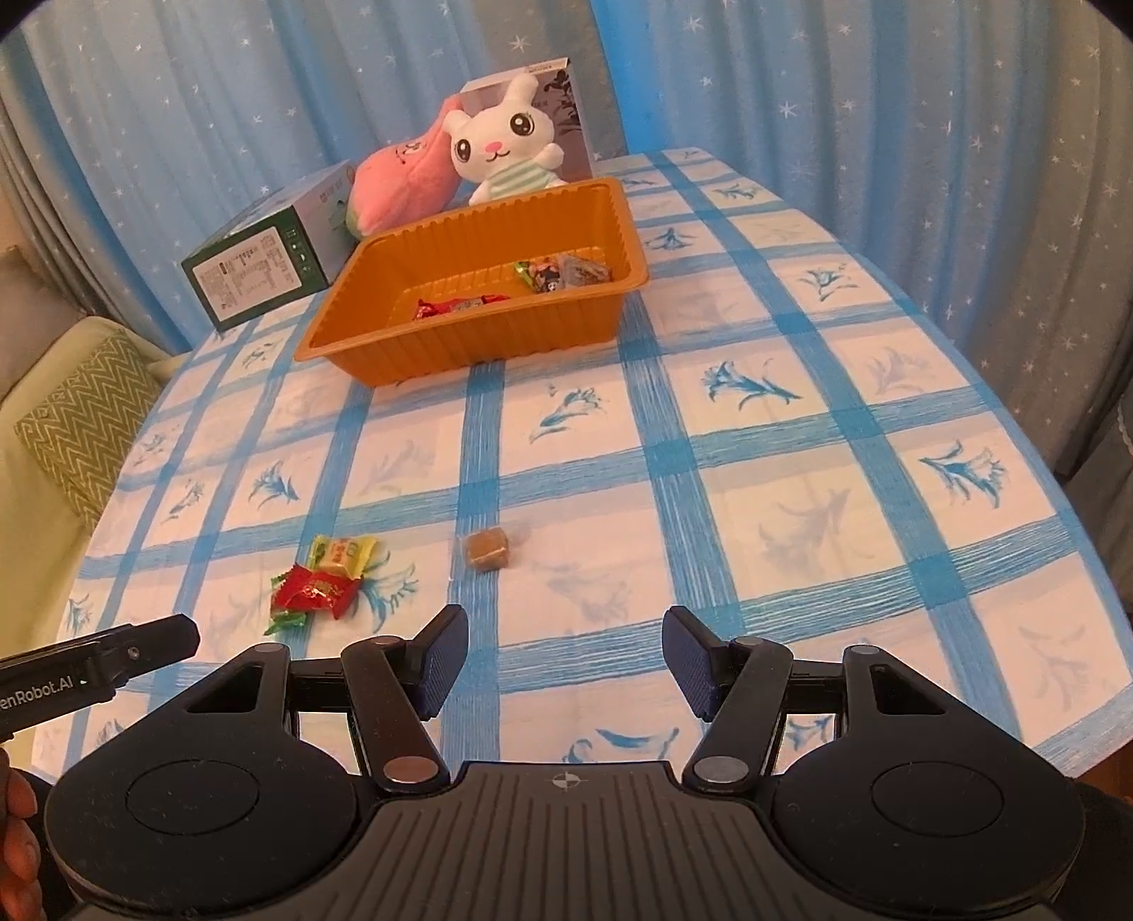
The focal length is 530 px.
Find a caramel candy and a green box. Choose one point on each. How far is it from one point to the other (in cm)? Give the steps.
Caramel candy: at (486, 548), depth ≈ 28.2 cm
Green box: at (289, 244), depth ≈ 55.6 cm
Difference across the image ≈ 46.2 cm
Depth difference = 55.6 - 28.2 = 27.4 cm
Straight-line distance = √(difference across the image² + depth difference²) = √(46.2² + 27.4²) = 53.7 cm
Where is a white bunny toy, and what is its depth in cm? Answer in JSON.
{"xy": [505, 148], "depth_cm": 49.3}
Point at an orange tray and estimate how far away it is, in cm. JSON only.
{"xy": [454, 253], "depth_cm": 49.8}
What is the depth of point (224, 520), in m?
0.366
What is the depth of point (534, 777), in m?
0.056
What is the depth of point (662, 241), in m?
0.481
